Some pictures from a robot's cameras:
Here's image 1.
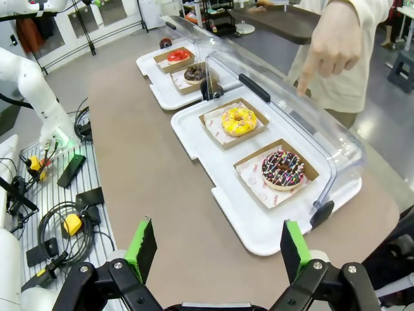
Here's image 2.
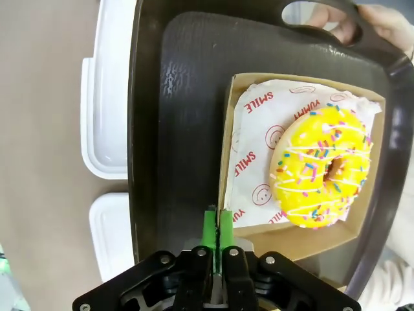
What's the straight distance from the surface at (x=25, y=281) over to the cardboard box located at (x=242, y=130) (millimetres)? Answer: Approx. 566 mm
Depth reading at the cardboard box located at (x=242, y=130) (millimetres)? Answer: Approx. 157 mm
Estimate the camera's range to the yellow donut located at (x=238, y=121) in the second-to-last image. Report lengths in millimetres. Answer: Approx. 626 mm
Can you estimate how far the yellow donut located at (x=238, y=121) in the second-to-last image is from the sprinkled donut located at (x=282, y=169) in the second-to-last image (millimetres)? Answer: Approx. 195 mm
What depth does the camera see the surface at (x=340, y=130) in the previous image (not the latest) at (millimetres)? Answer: Approx. 367 mm
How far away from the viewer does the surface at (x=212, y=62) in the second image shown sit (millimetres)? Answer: Approx. 164 mm
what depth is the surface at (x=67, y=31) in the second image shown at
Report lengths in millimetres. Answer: Approx. 283 mm
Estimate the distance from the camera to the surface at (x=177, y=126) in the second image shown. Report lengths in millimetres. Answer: Approx. 170 mm
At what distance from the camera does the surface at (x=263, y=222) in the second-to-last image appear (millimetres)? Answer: Approx. 455 mm
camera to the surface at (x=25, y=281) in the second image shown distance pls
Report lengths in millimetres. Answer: Approx. 362 mm
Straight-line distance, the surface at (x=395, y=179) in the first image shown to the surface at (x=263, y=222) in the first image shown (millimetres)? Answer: Approx. 1521 mm
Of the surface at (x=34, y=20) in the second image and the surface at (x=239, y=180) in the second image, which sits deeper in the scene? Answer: The surface at (x=34, y=20) in the second image
